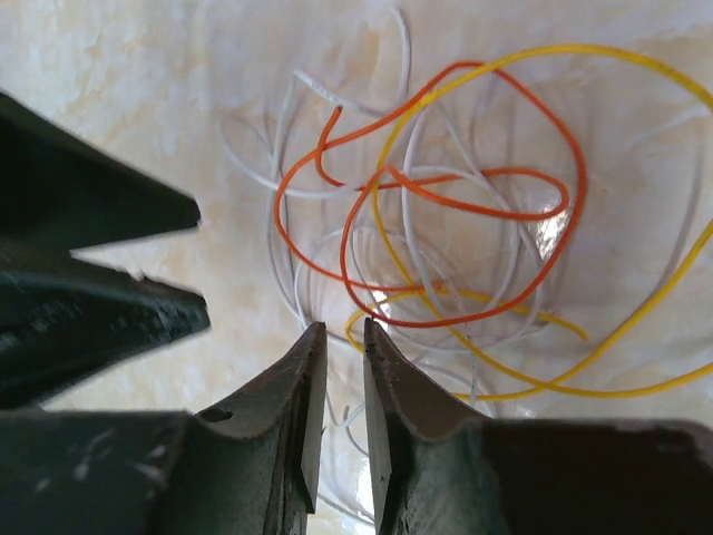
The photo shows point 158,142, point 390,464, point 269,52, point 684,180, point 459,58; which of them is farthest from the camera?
point 158,142

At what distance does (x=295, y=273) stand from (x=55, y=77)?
267 mm

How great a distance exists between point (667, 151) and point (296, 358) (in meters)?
0.113

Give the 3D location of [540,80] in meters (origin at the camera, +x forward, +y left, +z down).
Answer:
(0.133, -0.057, -0.058)

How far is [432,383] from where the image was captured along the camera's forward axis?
0.304 ft

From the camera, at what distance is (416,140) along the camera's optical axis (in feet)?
0.521

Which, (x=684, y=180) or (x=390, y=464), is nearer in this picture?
(x=390, y=464)

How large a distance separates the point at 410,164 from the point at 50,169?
129 millimetres

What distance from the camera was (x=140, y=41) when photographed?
0.251 meters

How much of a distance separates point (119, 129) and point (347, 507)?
0.258 meters

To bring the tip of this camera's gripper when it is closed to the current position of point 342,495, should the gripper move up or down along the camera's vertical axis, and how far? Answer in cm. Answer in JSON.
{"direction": "down", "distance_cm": 8.4}

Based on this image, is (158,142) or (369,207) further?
(158,142)

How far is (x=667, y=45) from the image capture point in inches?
4.50

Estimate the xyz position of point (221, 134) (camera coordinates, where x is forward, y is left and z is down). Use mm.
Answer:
(220, 68, -69)

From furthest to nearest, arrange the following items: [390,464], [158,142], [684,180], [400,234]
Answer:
[158,142] > [400,234] > [684,180] > [390,464]

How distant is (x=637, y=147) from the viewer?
121 mm

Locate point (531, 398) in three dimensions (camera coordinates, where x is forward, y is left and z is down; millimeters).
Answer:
(146, -59, 43)

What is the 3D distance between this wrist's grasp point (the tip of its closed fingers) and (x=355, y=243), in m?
0.044

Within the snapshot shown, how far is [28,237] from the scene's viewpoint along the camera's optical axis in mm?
166

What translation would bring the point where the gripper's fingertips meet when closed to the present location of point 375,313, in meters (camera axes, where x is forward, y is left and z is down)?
(0.029, -0.012, -0.003)

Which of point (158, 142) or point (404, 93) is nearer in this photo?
point (404, 93)

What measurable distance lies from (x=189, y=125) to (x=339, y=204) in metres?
0.110

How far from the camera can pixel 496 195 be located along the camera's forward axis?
0.145 meters

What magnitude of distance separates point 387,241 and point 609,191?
0.254 feet

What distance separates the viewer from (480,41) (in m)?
0.142

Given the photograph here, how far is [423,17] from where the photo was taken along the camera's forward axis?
0.152 metres

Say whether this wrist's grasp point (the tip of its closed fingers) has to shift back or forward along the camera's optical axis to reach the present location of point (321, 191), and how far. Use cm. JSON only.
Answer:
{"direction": "forward", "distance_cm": 3.8}
